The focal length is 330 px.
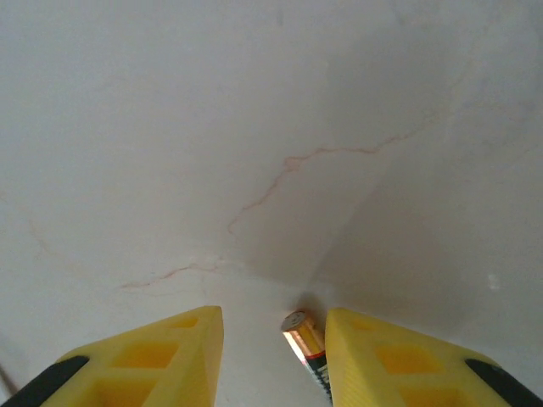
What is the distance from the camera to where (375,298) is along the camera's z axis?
0.316 feet

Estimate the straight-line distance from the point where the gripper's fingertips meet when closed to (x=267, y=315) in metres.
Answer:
0.016

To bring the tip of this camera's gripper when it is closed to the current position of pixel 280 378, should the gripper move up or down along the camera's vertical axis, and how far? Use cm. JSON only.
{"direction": "down", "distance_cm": 2.8}

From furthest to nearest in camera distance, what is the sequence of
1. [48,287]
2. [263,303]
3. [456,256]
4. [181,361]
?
[48,287]
[263,303]
[456,256]
[181,361]

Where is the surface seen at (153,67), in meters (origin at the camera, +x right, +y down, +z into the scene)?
(-0.033, -0.038, 0.094)

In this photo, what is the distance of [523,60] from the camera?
0.069 meters

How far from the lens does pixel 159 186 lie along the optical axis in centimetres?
10.6

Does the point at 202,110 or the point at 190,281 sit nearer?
the point at 202,110

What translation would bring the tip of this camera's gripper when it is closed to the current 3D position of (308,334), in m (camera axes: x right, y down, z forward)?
(0.010, 0.005, 0.004)

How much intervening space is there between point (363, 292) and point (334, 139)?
4.5 centimetres

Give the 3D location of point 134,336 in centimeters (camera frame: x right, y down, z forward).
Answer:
(-3.0, 2.9, 7.2)

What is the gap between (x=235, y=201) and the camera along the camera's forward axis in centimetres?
9.9

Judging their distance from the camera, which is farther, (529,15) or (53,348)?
(53,348)

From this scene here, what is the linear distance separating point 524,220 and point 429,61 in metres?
0.044

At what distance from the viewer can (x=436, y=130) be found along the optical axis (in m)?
0.078

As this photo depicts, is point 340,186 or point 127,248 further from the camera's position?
point 127,248

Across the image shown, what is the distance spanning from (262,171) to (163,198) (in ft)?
0.116

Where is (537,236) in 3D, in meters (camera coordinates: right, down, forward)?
(0.064, 0.008, 0.079)

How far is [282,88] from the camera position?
85mm

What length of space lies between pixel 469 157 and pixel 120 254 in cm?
11.3

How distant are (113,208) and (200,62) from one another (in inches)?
2.31

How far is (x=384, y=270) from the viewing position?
0.304ft

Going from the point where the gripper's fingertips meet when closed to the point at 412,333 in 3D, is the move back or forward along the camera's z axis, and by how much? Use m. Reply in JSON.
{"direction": "back", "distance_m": 0.020}

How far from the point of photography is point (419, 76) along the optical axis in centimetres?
7.5

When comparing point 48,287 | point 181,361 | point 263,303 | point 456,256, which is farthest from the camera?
point 48,287

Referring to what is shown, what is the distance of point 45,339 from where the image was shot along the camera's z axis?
15.1 cm

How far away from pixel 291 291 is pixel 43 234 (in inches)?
3.91
